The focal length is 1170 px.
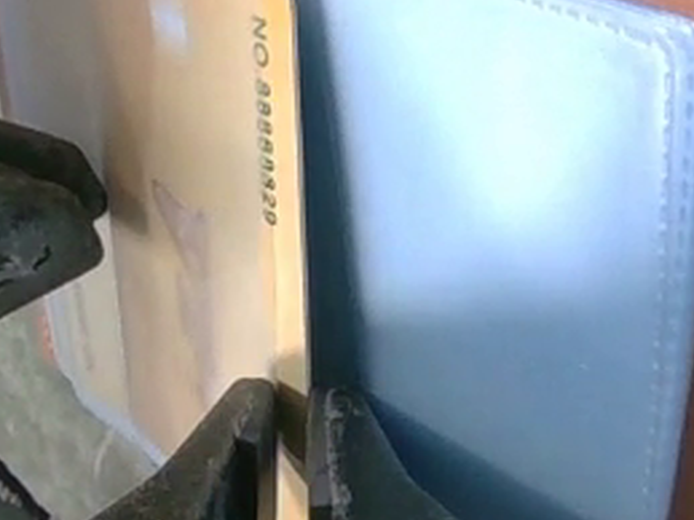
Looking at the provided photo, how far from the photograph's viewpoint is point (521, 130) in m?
0.10

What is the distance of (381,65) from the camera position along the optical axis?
4.66 inches

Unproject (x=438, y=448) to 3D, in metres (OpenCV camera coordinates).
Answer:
(0.010, 0.021, 0.130)

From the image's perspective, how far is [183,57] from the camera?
145mm

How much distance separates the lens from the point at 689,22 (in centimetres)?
8.9

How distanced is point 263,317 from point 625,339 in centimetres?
5.7

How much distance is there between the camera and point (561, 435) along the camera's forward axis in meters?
0.11

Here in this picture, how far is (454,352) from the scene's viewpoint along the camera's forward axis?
0.12m

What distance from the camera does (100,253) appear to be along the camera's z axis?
0.535 feet

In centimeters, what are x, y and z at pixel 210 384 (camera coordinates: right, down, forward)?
(-1.9, 1.8, 16.5)

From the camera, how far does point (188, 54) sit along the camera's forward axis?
14.4 centimetres

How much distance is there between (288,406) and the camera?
5.79 inches

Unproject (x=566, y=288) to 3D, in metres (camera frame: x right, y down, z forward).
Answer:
(0.020, 0.003, 0.106)

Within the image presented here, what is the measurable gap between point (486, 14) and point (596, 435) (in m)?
0.04
